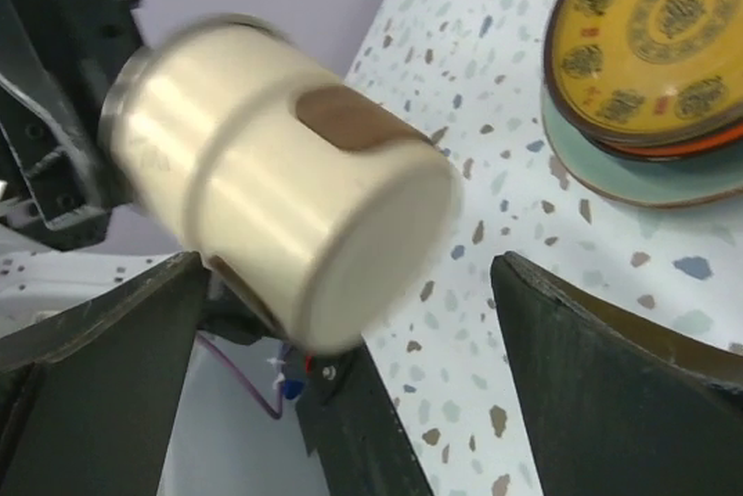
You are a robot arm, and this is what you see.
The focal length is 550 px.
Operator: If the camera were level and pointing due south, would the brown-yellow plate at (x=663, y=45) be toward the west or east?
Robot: West.
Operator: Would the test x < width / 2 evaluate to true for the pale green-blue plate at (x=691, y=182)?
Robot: No.
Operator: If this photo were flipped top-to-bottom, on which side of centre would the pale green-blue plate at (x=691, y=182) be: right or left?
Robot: Right.
